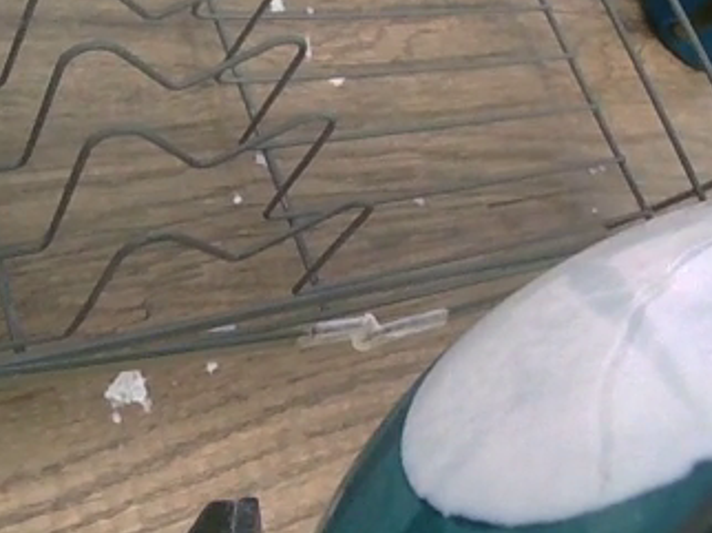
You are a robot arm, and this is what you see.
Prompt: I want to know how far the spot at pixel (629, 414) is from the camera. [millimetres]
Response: 61 mm

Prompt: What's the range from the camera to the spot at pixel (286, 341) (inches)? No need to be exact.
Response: 13 in

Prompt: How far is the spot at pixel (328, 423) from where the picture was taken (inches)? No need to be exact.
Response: 13 in

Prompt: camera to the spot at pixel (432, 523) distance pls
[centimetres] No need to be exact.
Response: 7 cm

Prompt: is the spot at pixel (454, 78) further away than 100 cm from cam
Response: no

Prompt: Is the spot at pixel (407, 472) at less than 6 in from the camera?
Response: yes

